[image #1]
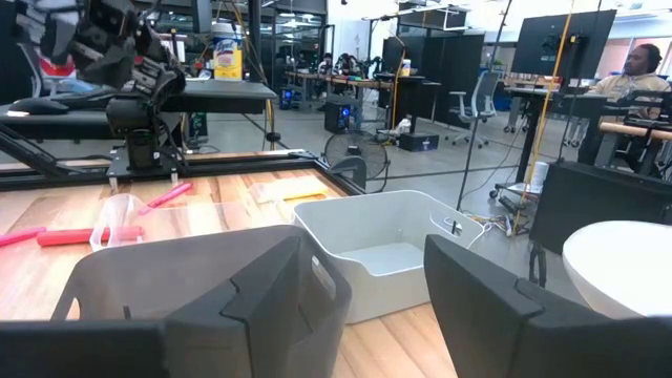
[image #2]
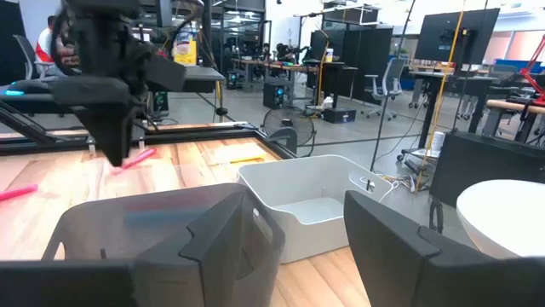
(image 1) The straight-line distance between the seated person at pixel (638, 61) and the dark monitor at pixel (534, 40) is 1.0 m.
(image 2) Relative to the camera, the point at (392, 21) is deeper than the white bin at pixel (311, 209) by 3.8 m.
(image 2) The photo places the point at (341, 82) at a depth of 5.1 m.
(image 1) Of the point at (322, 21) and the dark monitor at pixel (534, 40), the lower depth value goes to the dark monitor at pixel (534, 40).
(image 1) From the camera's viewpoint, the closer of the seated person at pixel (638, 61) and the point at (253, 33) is the point at (253, 33).
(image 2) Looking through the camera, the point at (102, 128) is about 0.3 m away.
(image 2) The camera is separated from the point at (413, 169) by 2.9 m.
